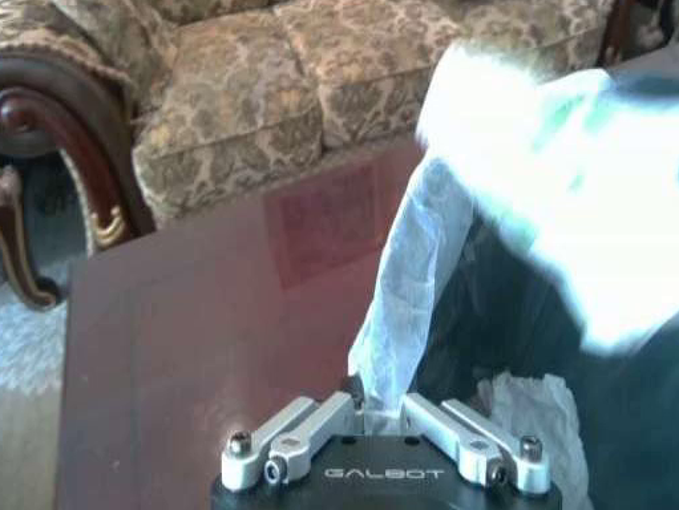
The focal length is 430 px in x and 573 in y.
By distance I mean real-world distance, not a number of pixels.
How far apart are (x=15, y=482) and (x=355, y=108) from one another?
1.18m

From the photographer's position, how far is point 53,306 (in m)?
1.42

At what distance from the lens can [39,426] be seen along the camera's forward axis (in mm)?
1204

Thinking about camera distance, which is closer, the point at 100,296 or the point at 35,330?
the point at 100,296

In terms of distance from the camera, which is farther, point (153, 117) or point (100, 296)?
point (153, 117)

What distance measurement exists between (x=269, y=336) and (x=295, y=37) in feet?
3.21

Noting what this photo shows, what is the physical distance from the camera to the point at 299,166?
1.30 m

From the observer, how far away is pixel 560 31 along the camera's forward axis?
1447 millimetres

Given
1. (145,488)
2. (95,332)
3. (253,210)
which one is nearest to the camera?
(145,488)

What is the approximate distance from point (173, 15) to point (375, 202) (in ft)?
3.51

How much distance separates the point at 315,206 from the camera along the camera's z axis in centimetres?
87.1

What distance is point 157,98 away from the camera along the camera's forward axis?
4.041 feet

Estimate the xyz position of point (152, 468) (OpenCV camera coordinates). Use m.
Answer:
(-0.249, 0.213, 0.582)

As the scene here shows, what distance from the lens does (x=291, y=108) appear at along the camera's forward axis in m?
1.24

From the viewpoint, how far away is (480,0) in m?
1.51

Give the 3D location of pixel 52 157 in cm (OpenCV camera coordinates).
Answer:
(-76.9, -19.7, 116.4)

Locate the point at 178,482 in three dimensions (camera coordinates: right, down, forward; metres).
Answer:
(-0.209, 0.222, 0.569)

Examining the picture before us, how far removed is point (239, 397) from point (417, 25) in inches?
44.60

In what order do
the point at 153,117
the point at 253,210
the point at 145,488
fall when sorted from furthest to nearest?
the point at 153,117 → the point at 253,210 → the point at 145,488

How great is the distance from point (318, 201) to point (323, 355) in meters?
0.29

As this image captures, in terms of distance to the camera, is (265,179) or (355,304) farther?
(265,179)

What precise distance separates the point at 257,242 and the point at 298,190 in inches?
5.07

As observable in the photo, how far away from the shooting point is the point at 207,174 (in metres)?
1.22
